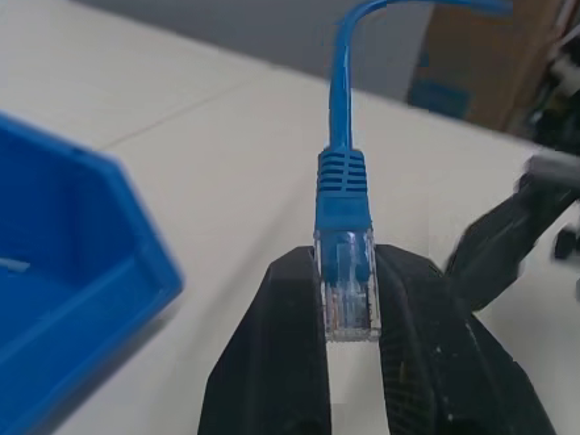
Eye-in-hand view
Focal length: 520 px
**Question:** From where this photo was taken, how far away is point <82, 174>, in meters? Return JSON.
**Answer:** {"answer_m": 0.222}

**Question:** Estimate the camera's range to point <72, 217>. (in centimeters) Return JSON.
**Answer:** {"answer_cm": 23.7}

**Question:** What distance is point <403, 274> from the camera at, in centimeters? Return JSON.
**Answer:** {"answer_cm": 8.4}

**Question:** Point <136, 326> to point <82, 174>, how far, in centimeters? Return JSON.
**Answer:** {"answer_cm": 7.0}

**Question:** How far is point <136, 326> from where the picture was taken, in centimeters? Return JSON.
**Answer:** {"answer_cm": 20.4}

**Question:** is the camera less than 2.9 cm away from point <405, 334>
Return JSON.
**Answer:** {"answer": false}

